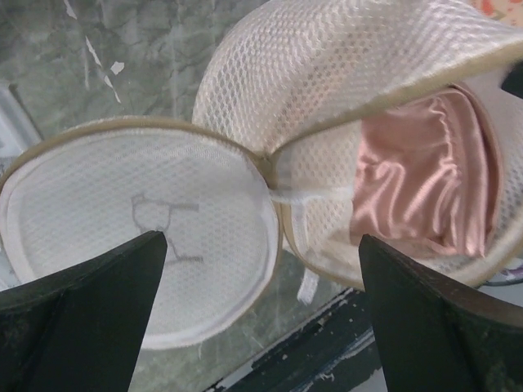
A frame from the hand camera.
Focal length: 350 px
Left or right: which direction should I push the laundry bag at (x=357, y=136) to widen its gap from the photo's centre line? right
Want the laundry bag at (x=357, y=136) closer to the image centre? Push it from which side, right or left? right
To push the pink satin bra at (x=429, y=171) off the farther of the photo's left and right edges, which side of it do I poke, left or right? right
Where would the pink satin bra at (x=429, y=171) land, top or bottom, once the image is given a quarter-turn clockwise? bottom
